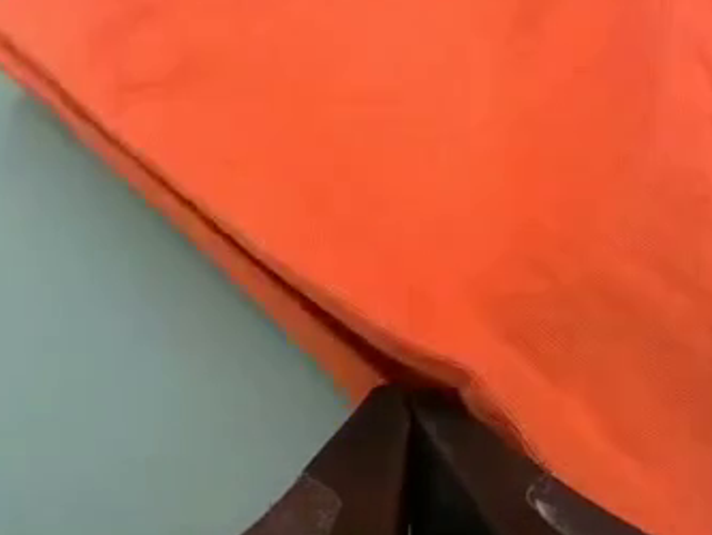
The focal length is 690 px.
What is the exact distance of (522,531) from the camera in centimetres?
6.2

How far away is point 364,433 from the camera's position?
0.282 ft

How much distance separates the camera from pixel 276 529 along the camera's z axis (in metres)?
0.062

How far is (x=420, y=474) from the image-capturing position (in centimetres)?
8.8
